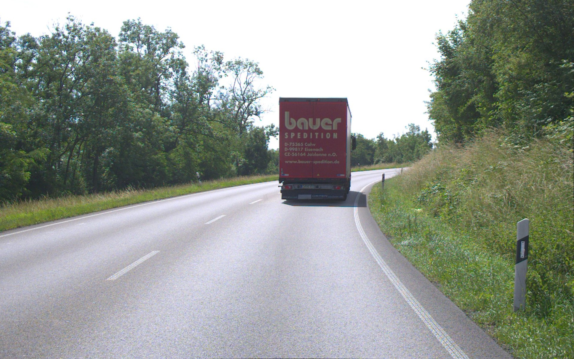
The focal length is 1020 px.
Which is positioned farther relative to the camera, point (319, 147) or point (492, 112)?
point (492, 112)

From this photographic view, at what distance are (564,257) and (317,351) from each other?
6.71 meters

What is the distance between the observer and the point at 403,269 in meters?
15.0

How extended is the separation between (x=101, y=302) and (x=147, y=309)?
698 mm

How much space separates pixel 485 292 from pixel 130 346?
4.65 m

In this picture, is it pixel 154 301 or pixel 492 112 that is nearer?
pixel 154 301

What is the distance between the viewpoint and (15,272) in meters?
14.3

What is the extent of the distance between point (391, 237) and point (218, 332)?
39.5ft

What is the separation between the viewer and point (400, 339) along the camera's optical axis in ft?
29.8

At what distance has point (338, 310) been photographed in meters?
10.9

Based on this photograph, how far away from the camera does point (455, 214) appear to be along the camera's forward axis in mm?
25123

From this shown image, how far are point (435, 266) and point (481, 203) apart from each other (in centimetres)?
755

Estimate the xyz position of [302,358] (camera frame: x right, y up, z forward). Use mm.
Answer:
(142, -1436, 8102)

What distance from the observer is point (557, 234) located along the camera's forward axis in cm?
1435

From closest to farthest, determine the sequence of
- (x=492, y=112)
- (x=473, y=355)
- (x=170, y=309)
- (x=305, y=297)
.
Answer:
(x=473, y=355)
(x=170, y=309)
(x=305, y=297)
(x=492, y=112)

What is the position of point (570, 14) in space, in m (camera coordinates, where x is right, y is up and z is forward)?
(7.55, 4.24, 27.11)

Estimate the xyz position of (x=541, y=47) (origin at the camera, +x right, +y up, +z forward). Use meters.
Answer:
(7.67, 3.81, 30.68)

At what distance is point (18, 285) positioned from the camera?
12651 millimetres

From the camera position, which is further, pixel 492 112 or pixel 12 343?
pixel 492 112

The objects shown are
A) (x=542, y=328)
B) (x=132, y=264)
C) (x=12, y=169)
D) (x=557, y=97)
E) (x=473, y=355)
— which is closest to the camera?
(x=473, y=355)

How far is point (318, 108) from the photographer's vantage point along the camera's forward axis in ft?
123

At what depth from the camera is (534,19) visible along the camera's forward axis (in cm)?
2850

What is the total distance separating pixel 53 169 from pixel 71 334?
231ft
